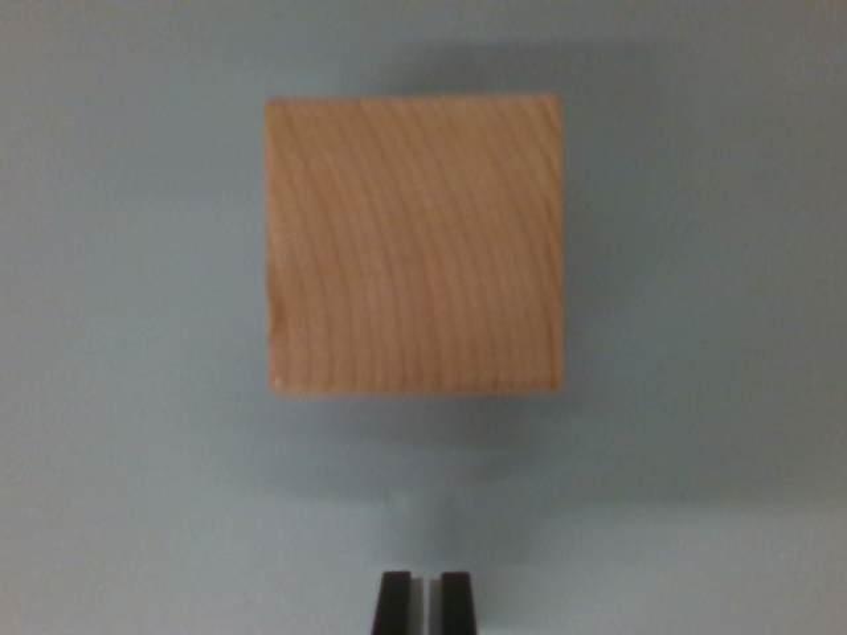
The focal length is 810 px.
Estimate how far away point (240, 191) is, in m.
0.163
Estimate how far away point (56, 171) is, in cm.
16.2
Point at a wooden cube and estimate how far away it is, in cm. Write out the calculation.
Position in the image: (414, 245)
Edge pixels: (412, 98), (416, 391)
Span in the image = √((416 − 412)² + (391 − 98)²) = 293 px
Physical span ≈ 4.4 cm
Depth = focal length × physical span ÷ span in the image = 810 × 4.4 ÷ 293 = 12.2 cm
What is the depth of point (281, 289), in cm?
12.0
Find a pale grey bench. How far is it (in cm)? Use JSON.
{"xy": [119, 397], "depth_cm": 16.3}
